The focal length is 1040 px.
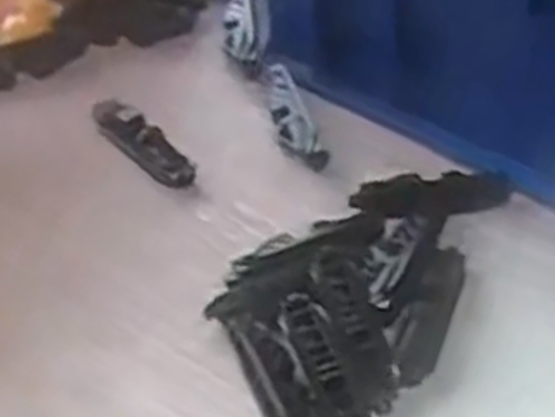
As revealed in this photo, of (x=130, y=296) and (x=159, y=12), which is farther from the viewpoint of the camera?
(x=159, y=12)

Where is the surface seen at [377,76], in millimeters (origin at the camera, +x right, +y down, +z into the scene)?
(53, -69, 545)

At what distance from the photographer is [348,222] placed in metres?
0.502

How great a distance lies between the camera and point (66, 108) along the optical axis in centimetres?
59.9

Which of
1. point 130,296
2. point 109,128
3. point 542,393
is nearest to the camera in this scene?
point 542,393

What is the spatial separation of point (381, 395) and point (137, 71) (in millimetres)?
272

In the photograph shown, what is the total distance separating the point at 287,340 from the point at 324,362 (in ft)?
0.070

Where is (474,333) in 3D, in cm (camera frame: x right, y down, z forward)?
(8.9, 5.6, 46.3)

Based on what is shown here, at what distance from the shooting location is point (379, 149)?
54.7cm

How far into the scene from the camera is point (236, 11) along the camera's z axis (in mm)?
624

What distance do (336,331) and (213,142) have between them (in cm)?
15.7

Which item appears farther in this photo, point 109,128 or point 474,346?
point 109,128

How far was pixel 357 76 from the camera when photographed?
55.6 cm

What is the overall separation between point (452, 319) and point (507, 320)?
0.026 meters

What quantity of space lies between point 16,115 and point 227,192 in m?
0.142

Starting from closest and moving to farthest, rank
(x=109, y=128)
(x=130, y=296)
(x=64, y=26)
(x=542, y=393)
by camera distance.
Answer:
(x=542, y=393), (x=130, y=296), (x=109, y=128), (x=64, y=26)

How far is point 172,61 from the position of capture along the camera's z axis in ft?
2.038

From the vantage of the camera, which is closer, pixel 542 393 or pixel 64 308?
pixel 542 393

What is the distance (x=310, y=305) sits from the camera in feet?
1.488

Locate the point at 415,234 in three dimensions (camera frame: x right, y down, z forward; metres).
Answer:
(0.067, 0.013, 0.497)

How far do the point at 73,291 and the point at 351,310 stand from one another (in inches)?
5.45

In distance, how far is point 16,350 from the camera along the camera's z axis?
48.0 centimetres

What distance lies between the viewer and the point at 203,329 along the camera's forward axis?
0.474 metres
